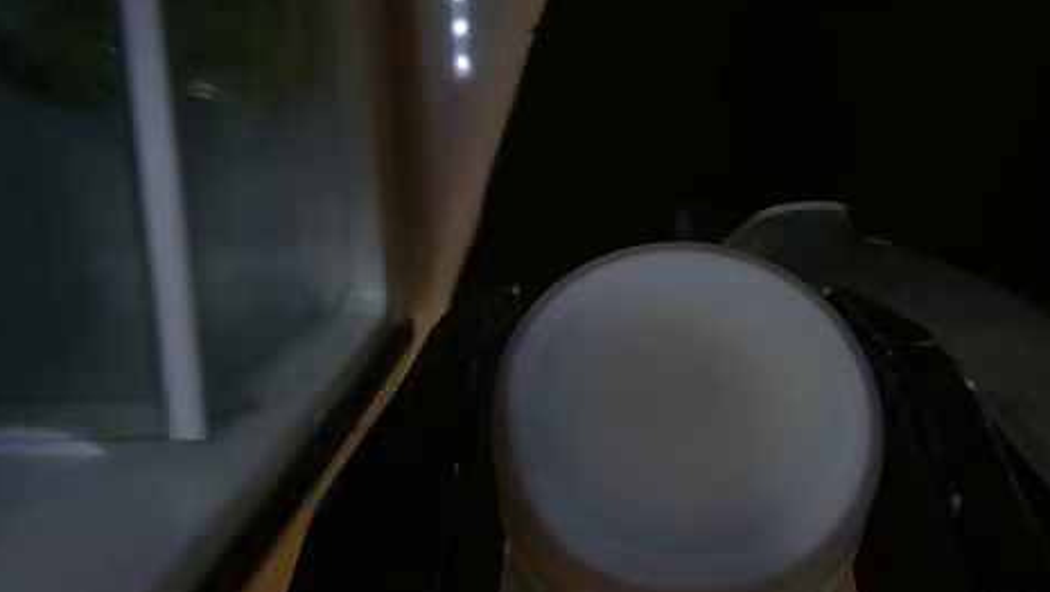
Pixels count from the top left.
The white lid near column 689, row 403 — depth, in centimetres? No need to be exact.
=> 8 cm
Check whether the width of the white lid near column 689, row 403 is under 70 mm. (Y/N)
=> Y
